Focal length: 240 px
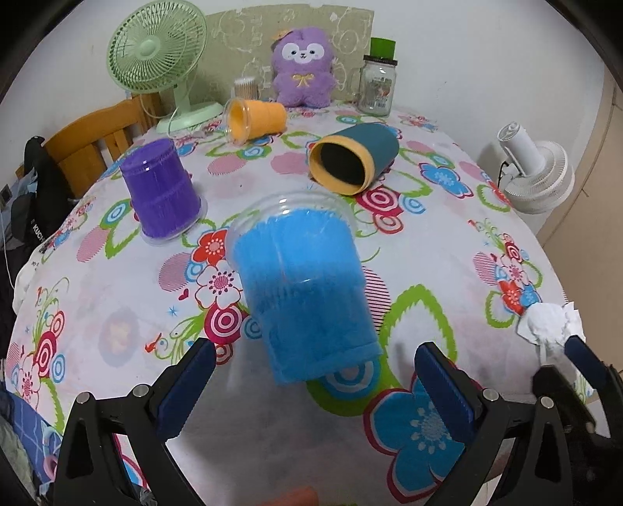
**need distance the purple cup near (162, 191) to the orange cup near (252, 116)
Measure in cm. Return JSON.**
{"answer_cm": 18.9}

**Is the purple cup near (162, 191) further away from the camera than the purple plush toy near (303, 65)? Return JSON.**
{"answer": false}

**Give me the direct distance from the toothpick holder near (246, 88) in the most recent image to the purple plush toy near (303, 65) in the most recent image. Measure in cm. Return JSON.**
{"answer_cm": 15.4}

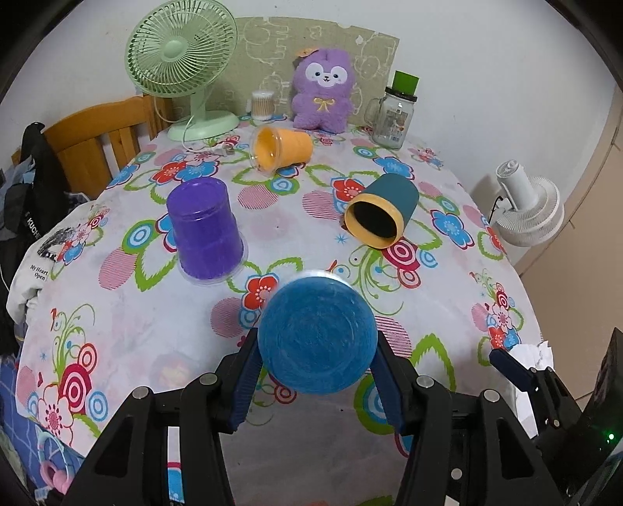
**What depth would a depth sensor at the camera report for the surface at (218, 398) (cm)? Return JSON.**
{"answer_cm": 7.0}

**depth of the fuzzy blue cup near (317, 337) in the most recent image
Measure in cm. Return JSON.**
{"answer_cm": 9.6}

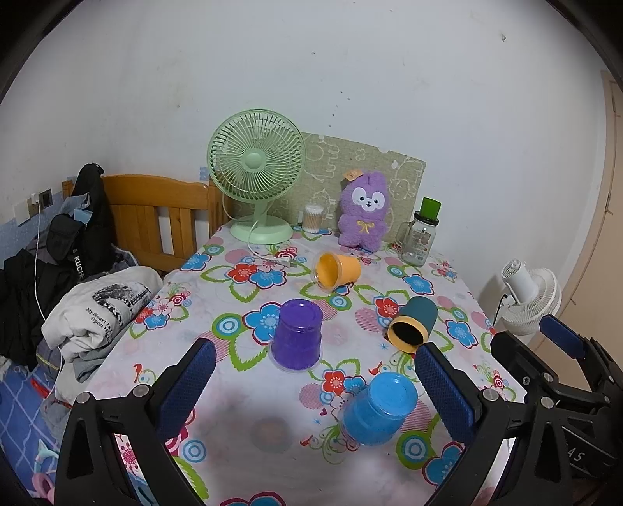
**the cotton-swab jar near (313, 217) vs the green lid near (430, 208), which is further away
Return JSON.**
{"answer": "cotton-swab jar"}

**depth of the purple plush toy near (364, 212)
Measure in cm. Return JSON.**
{"answer_cm": 61.9}

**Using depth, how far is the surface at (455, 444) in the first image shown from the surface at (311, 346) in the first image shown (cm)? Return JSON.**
{"answer_cm": 11.8}

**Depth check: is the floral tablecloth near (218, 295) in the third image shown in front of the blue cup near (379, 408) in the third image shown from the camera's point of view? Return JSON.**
{"answer": false}

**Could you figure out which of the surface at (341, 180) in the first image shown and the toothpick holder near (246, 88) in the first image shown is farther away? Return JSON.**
{"answer": "toothpick holder near (246, 88) in the first image shown"}

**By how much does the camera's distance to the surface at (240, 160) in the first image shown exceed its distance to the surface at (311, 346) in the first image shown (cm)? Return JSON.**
{"answer_cm": 18.8}

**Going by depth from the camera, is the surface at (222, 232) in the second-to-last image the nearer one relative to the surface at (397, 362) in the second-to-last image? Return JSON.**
{"answer": false}

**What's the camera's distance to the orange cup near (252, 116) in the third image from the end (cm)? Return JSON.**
{"answer_cm": 27.2}

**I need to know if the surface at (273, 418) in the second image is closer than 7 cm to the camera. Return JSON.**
{"answer": false}

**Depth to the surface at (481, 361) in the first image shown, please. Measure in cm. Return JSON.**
{"answer_cm": 13.3}

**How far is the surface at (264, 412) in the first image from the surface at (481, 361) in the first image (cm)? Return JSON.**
{"answer_cm": 15.1}

